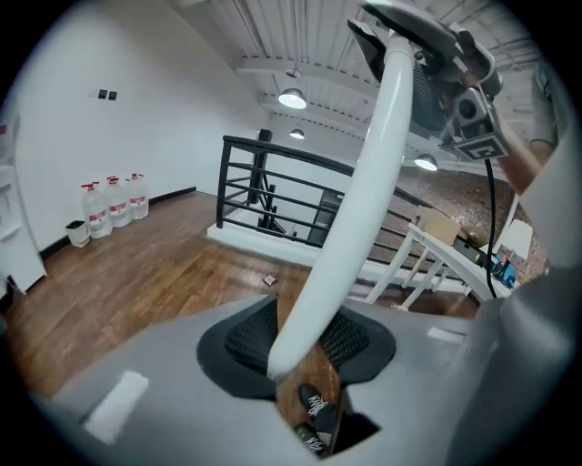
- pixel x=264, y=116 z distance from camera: 440.9 centimeters
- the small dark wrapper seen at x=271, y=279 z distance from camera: 106.0 centimeters
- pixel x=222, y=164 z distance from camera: 109.8 centimeters
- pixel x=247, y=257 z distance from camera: 125.0 centimeters
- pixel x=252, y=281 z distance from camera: 101.0 centimeters
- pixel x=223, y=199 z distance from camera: 124.0 centimeters
